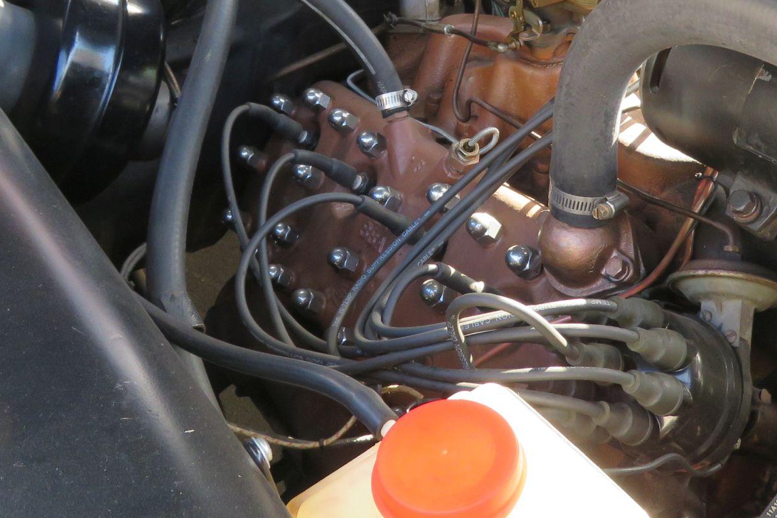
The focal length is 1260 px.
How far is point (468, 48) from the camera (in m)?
1.108
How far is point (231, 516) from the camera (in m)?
0.506
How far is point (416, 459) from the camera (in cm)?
52.1
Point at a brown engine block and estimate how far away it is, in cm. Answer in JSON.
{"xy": [433, 161], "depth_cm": 101.5}
